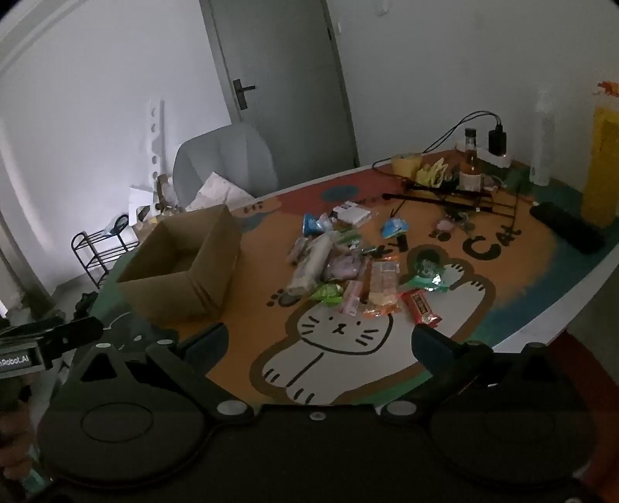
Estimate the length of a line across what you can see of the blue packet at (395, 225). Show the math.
Actual size ≈ 4.5 cm
Endpoints: (381, 231), (406, 222)
Size in the image = √((406 - 381)² + (231 - 222)²) = 27 px
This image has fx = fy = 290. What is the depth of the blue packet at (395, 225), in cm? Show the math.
Distance = focal length × actual size / size in the image = 290 × 4.5 / 27 = 48.3 cm
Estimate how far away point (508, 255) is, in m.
0.382
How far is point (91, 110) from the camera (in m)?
1.448
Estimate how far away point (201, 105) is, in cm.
171.8
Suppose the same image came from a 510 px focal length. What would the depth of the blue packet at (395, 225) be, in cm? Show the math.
Distance = focal length × actual size / size in the image = 510 × 4.5 / 27 = 85.0 cm
